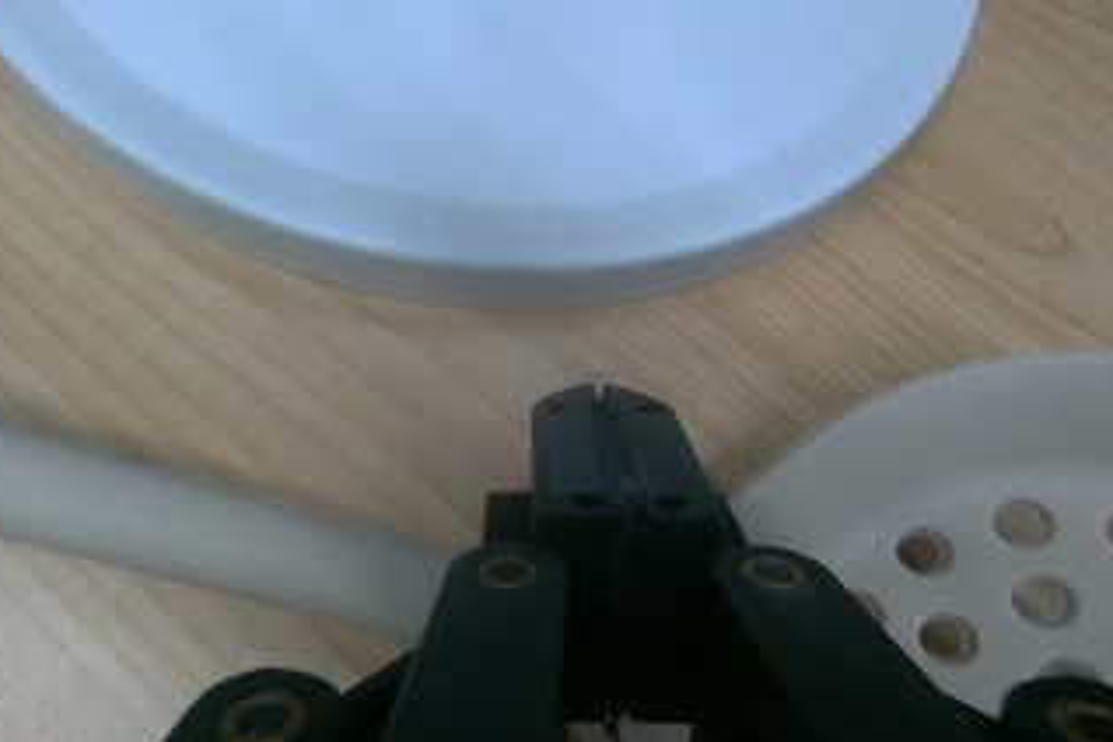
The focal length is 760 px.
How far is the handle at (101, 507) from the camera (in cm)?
10.4
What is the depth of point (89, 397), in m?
0.114
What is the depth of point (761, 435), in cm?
12.8
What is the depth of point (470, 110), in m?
0.129
